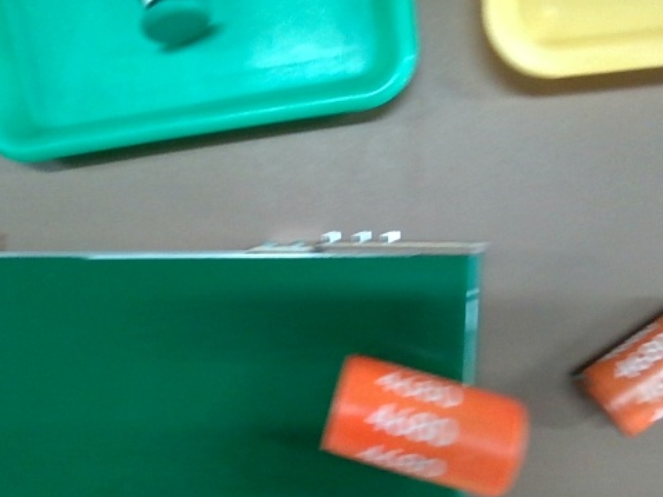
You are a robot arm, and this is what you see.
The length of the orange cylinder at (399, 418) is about 7.6 centimeters.
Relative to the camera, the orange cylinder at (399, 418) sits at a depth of 20.5 centimeters.
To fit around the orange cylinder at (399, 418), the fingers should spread 4.1 centimeters.
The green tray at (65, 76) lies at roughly 31.7 centimeters from the camera.
